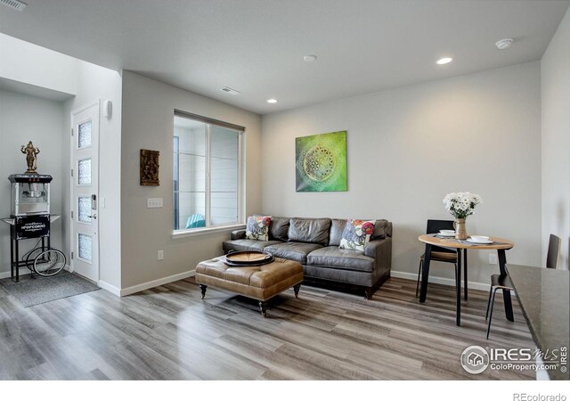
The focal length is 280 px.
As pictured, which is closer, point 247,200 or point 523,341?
point 523,341

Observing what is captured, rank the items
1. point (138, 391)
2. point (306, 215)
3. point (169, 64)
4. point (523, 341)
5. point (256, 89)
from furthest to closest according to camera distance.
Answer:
point (306, 215)
point (256, 89)
point (169, 64)
point (523, 341)
point (138, 391)

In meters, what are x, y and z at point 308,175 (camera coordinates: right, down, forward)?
(0.40, -0.41, 4.77)

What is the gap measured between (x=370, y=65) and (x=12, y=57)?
459 centimetres

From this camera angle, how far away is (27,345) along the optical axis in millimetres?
2244

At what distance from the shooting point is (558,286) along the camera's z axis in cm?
104

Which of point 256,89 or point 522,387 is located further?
point 256,89

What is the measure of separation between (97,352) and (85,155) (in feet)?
9.46

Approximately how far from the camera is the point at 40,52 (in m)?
3.94

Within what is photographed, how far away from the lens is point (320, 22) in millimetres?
2465

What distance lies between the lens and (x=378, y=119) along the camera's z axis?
4160mm

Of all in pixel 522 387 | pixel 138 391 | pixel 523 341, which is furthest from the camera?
pixel 523 341

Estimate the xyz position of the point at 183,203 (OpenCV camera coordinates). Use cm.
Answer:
(-152, 5, 421)

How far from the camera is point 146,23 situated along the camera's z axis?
2.49 m

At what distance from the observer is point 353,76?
3.59m

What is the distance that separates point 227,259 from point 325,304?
3.91 feet

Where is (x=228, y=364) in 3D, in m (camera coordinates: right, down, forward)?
(-0.40, 1.15, 1.99)

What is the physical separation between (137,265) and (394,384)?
3080 millimetres

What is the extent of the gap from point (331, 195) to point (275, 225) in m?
1.03

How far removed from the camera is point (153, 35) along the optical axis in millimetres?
2664

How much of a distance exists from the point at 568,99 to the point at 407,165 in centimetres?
178

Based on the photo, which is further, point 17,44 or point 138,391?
point 17,44

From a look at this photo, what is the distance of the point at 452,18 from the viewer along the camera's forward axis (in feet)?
7.86
